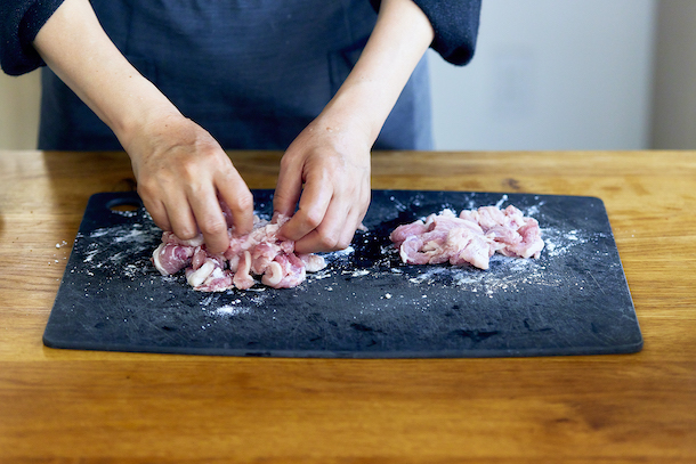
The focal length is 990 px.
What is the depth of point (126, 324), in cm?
73.1
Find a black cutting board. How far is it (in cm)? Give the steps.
Position in the image: (358, 291)
Edges: (57, 295), (628, 291)
Size in the image = √((628 - 57)² + (295 - 291)²) = 571 px
Actual size ≈ 43.5 cm
Distance = focal length · actual size / size in the image = 990 · 43.5 / 571 = 75.4 cm
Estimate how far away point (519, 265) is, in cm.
80.8
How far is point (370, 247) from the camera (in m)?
0.840
